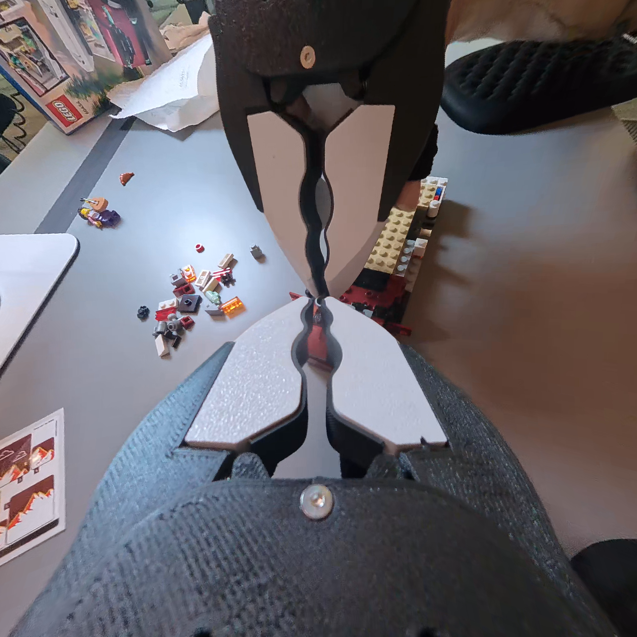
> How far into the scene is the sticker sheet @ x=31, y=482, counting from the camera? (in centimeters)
The depth is 18.5 cm.
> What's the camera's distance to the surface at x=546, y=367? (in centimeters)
I'd say 16.3 cm.
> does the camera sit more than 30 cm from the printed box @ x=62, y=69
Yes
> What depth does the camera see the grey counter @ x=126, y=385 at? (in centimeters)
Around 20.7 cm.
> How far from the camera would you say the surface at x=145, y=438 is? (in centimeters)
It's 6.4 cm away.
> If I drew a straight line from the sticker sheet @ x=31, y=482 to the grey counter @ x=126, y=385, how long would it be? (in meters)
Estimated: 0.083 m.
